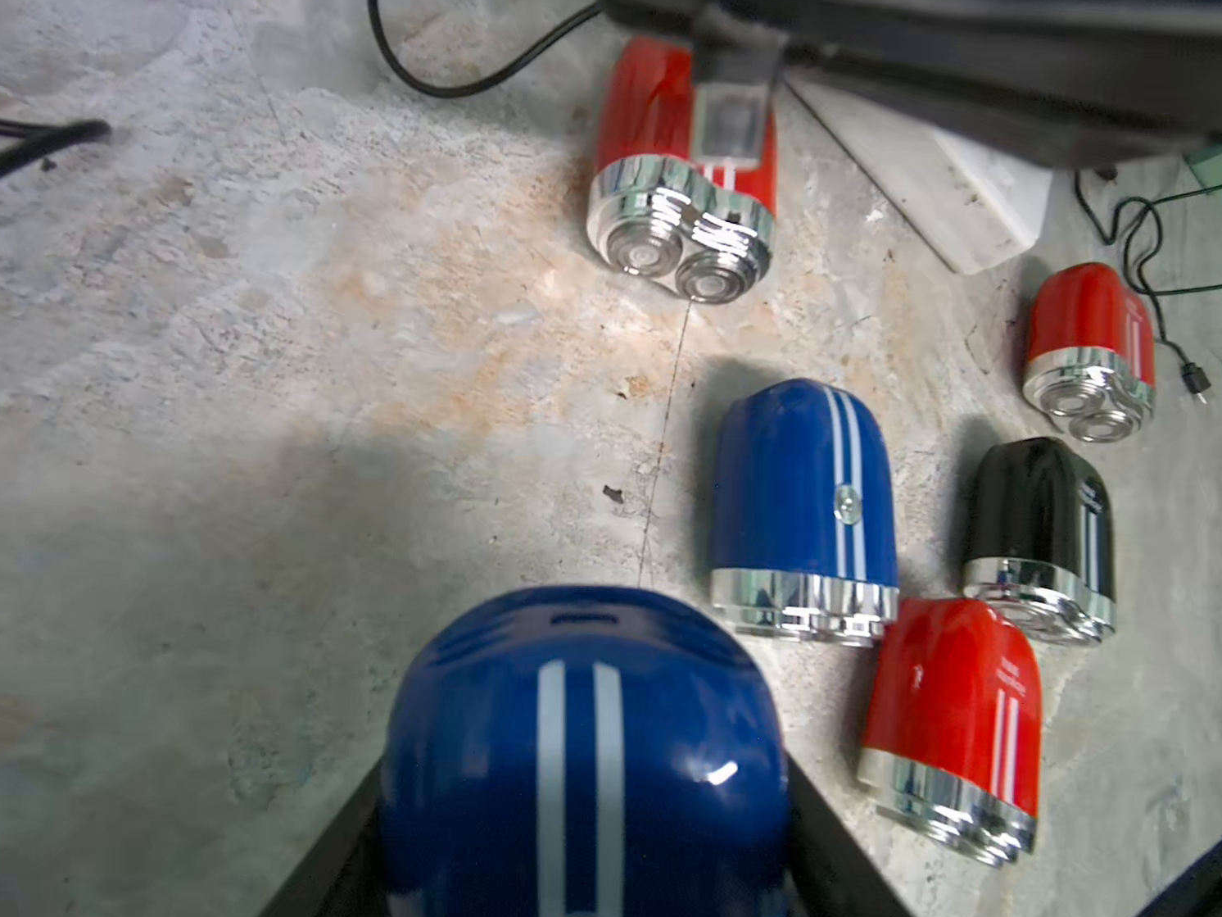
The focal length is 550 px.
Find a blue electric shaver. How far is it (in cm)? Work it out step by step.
Pixel: (577, 721)
Opposite edges: (381, 762), (786, 762)
Apparent size = 786 - 381 = 405 px
True size ~ 5.0 cm
Distance = focal length * true size / apparent size = 550 * 5.0 / 405 = 6.8 cm
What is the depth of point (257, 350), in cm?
12.3
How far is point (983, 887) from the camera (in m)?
0.189
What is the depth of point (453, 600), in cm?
13.2
